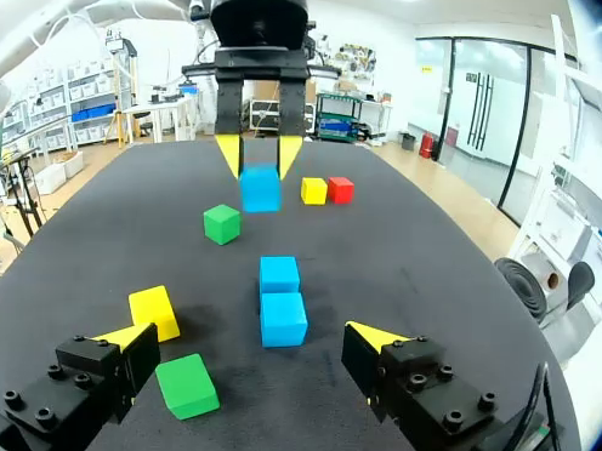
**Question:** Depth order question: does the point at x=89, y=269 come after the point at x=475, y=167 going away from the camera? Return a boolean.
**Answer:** false

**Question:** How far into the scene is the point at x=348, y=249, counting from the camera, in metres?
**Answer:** roughly 0.29m

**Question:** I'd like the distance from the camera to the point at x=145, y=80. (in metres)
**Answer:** roughly 3.17m

